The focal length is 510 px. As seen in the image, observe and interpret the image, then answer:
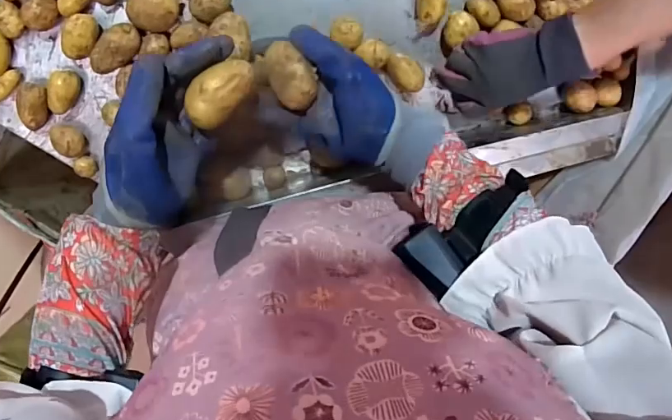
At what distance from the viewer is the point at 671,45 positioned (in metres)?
0.514

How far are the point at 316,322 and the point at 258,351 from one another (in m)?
0.034

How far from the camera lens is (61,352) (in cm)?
31.1

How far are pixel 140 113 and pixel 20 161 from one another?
509 mm

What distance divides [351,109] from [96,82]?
0.937 ft

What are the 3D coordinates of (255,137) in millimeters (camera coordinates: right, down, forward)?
(-84, -77, 525)

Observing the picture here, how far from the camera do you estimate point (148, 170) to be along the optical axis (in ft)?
1.104

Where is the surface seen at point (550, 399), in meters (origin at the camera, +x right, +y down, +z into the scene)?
(0.106, 0.089, 0.217)

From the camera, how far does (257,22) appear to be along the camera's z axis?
499 mm

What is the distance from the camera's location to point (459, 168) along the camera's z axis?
1.269ft

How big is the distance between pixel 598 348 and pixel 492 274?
103 millimetres

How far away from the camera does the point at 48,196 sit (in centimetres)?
68.1

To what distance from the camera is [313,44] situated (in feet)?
1.311

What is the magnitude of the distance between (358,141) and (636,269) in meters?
0.576

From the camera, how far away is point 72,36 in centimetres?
42.5

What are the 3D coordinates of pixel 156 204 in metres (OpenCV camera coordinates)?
(-0.133, -0.005, 0.360)

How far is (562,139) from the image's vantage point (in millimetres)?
552

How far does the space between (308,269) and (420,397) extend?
0.440ft
